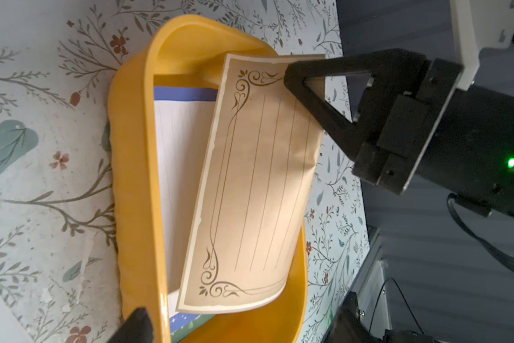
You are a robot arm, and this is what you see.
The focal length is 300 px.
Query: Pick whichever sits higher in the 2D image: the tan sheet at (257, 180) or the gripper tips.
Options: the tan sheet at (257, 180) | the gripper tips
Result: the tan sheet at (257, 180)
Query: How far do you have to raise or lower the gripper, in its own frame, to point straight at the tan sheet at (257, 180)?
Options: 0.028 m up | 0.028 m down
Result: 0.028 m down
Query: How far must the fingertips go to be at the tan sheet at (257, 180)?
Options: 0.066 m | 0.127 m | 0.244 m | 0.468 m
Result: 0.127 m
